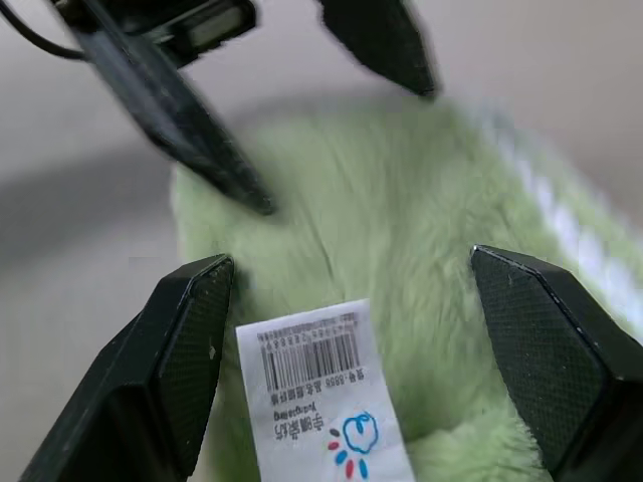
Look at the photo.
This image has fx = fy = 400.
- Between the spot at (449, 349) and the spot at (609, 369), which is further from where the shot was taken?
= spot at (449, 349)
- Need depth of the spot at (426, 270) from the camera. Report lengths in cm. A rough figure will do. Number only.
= 10
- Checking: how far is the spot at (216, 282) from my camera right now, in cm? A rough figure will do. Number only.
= 8
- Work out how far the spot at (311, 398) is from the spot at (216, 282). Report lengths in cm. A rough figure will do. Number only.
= 3
